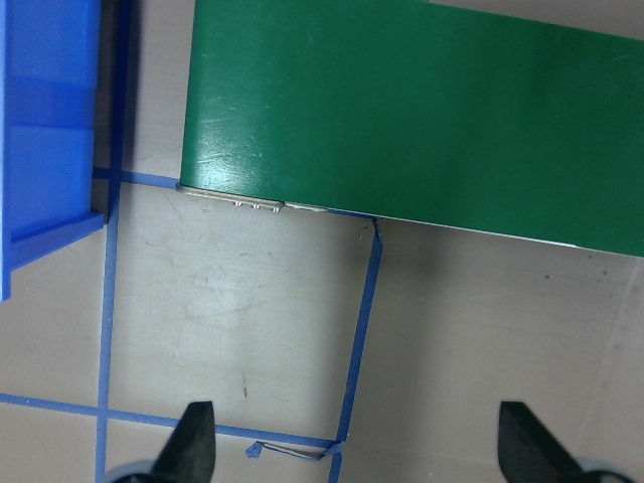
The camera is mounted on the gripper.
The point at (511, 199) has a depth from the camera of 34.2 cm.
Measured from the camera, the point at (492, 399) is 46.2 cm away.
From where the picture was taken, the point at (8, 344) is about 45.1 cm away.
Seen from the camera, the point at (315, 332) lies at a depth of 44.7 cm.
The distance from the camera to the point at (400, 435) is 47.3 cm.
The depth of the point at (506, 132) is 33.2 cm.
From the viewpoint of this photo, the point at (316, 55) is 32.1 cm away.
